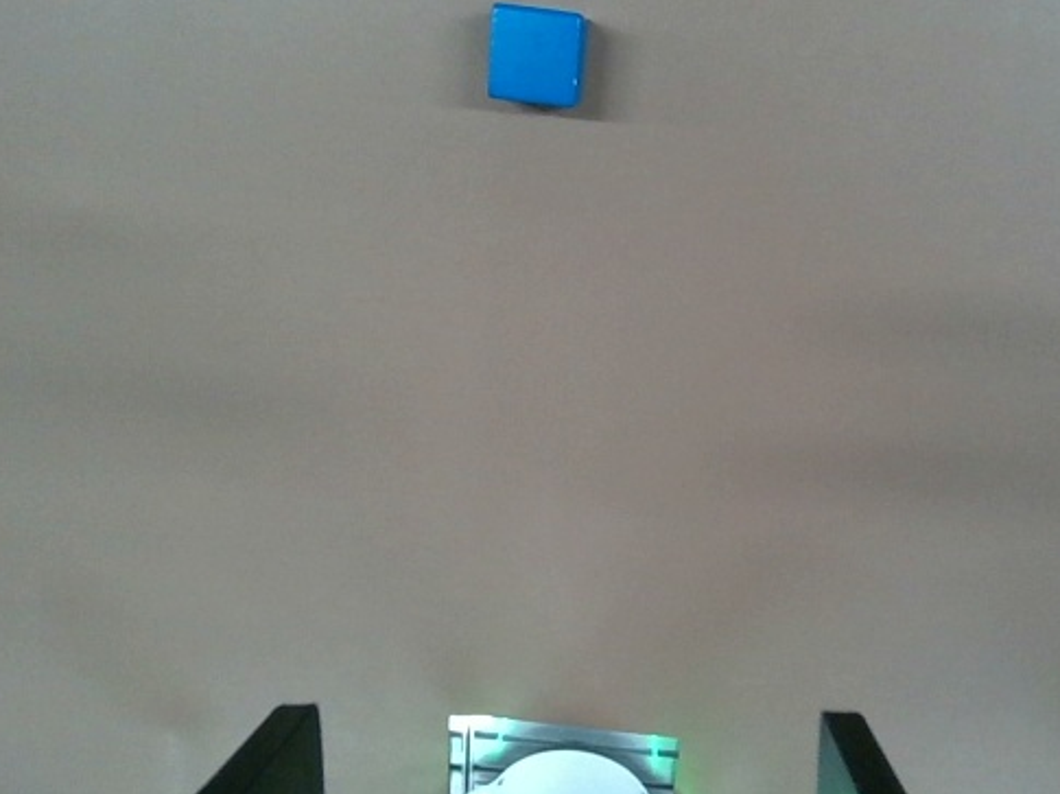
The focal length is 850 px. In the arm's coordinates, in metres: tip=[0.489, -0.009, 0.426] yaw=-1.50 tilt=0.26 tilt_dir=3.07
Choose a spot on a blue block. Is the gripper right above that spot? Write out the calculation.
Blue block: pixel (534, 44)
Going straight down, the gripper lands at: (635, 271)
Offset right in the image ~ -0.054 m
Offset up in the image ~ 0.137 m
Image right, in the arm's axes = (cos(yaw), sin(yaw)) = (cos(-1.50), sin(-1.50)) = (0.071, -0.997)
Image up, in the arm's axes = (-sin(yaw), cos(yaw)) = (0.997, 0.071)
Move = offset right * image right + offset up * image up = -0.054 * (0.071, -0.997) + 0.137 * (0.997, 0.071) = (0.133, 0.064) m
Target = tip + move = (0.489, -0.009) + (0.133, 0.064) = (0.622, 0.055) m
Length of the move = sqrt(0.133**2 + 0.064**2) = 0.148 m
Lined up (within 0.02 m)? 0.148 >= 0.02, so no
